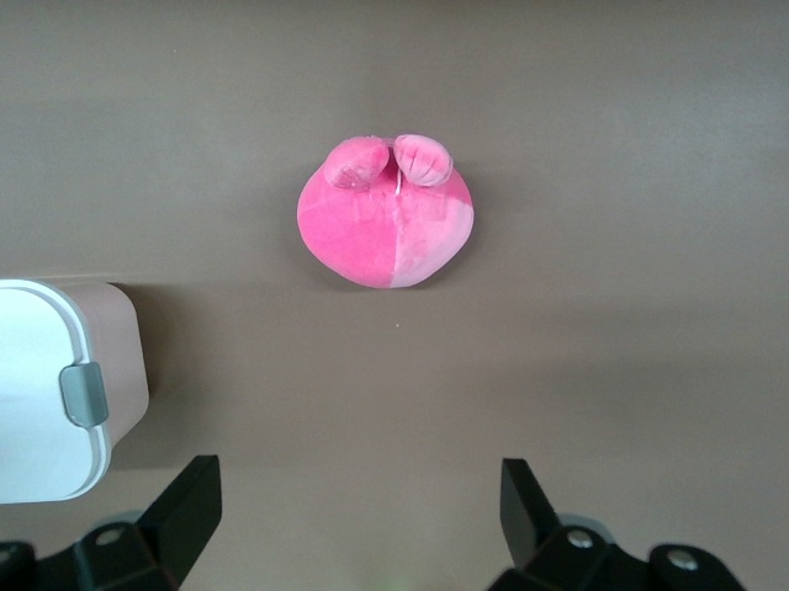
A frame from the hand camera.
Not the length, the width: how wide is the toy? A rough figure will do.
Answer: 0.18 m.
how far away is the toy at (385,216) from the lid at (56,446)
A rough figure will do.
Answer: 0.40 m.
How far from the camera would you say the toy is? A rough figure will do.
Answer: 0.45 m.
